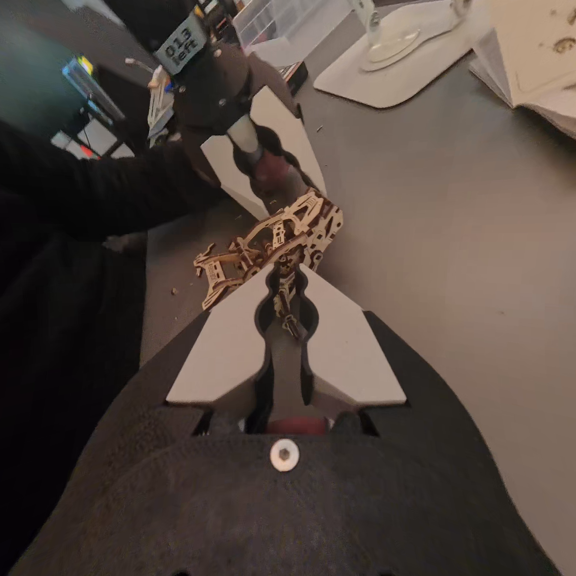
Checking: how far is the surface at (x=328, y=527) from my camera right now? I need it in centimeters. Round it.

roughly 4 cm

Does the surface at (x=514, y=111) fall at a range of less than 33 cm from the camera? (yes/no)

yes

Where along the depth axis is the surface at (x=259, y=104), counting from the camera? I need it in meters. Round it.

roughly 0.19 m

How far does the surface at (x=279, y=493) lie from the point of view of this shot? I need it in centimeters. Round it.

roughly 4 cm

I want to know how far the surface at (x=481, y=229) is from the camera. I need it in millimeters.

roughly 159 mm

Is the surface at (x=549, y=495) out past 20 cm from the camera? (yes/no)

no

